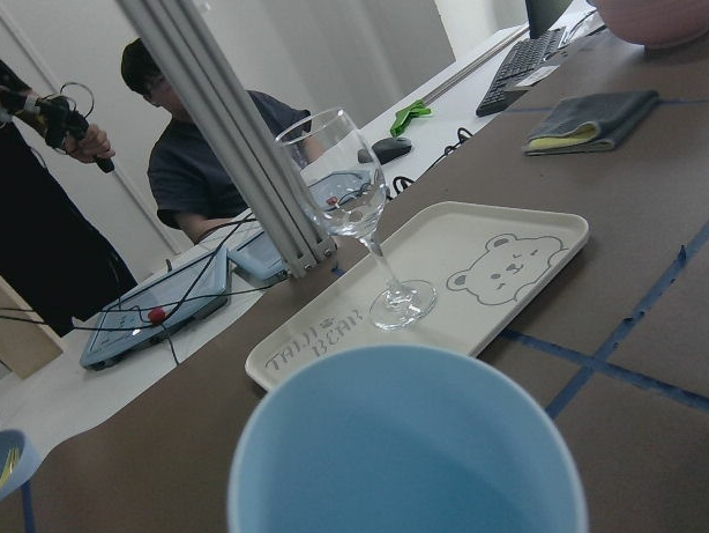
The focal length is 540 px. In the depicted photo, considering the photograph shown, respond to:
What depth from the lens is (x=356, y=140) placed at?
43.2 cm

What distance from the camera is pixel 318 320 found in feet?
1.782

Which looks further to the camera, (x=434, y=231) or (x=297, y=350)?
(x=434, y=231)

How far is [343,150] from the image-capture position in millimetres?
436

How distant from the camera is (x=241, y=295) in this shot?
89.4 cm

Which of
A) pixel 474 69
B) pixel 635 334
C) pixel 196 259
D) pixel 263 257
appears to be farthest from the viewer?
pixel 474 69

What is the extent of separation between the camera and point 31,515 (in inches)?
18.00

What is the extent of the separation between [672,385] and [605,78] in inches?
24.61

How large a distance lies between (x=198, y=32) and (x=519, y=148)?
1.395 ft

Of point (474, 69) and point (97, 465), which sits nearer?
point (97, 465)

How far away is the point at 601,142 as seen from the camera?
635 millimetres

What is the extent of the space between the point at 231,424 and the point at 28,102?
0.866 meters

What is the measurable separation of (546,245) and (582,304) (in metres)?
0.096

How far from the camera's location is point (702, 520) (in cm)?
26.6

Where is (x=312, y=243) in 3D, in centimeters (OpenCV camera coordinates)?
(-5.1, -2.8, 65.3)

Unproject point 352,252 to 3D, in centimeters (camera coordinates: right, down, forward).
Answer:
(-0.2, -1.7, 64.2)

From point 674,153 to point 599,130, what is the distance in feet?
0.335

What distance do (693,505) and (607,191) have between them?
1.158 feet

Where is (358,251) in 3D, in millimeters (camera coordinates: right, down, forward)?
(5, -18, 640)

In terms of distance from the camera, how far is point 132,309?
0.955 metres

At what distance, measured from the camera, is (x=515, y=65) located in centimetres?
125.9

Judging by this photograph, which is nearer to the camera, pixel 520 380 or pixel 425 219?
pixel 520 380

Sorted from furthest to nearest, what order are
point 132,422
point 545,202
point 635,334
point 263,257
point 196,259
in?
point 196,259 → point 263,257 → point 545,202 → point 132,422 → point 635,334
